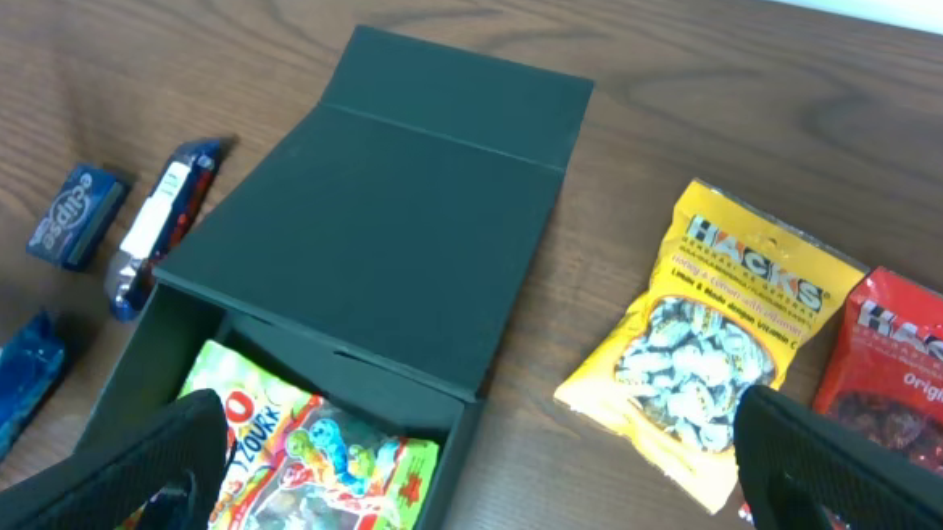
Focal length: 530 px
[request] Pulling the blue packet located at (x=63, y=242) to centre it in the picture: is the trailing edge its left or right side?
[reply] left
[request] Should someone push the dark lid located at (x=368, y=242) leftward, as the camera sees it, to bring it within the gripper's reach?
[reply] no
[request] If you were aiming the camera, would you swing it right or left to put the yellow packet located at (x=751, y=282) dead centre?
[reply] right
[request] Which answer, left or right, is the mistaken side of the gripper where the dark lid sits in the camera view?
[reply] right
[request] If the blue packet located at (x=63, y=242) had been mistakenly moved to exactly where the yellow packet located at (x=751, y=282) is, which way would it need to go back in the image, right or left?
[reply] left
